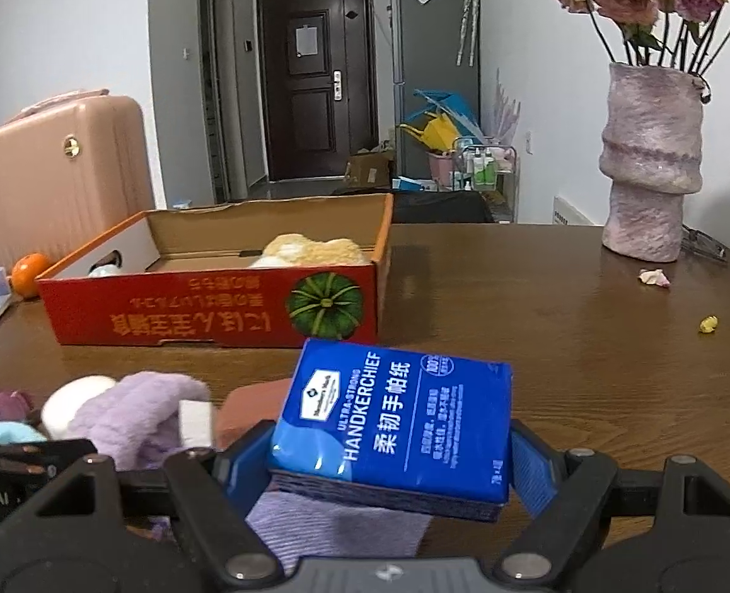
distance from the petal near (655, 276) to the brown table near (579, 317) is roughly 13.5 cm
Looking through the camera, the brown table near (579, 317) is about 38.9 cm away.
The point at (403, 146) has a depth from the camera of 297.0 cm.
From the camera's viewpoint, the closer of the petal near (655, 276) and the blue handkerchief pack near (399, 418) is the blue handkerchief pack.
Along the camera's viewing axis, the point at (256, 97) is 434.6 cm out.
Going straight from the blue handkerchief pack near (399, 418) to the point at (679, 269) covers 51.4 cm.
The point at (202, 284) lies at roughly 34.9 cm from the camera.
